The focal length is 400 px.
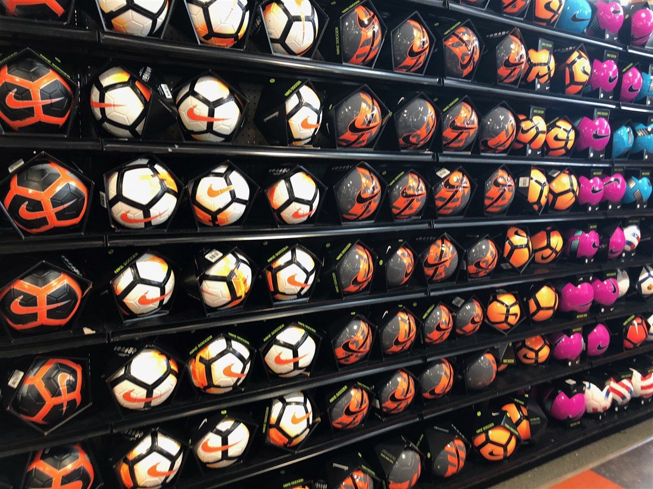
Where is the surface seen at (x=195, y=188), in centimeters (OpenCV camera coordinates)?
(-57, -24, 172)

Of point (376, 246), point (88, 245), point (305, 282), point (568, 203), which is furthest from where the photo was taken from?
point (568, 203)

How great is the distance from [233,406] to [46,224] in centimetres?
113

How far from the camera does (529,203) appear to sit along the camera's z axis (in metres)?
2.63

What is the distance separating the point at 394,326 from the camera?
225 centimetres

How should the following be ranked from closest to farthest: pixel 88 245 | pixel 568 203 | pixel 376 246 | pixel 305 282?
pixel 88 245 < pixel 305 282 < pixel 376 246 < pixel 568 203

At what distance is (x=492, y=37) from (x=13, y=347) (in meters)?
2.80

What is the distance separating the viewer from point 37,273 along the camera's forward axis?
148cm

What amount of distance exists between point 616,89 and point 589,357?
81.0 inches

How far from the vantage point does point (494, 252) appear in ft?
8.29

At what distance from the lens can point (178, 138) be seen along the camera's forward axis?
203 centimetres

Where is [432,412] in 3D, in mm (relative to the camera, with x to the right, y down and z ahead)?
(646, 1020, 2410)

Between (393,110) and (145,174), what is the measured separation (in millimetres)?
1316

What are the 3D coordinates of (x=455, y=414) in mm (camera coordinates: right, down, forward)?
(893, 1174, 2740)

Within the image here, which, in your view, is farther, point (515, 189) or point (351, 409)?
point (515, 189)

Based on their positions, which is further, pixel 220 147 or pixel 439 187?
pixel 439 187

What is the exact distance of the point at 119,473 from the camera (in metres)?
1.69

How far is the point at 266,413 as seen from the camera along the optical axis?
6.58 feet

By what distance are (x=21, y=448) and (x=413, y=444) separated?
1.96 m

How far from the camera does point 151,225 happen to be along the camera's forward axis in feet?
5.41

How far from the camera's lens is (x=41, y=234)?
1487 millimetres

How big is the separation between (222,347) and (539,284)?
2216 mm

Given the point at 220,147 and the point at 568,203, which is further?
the point at 568,203
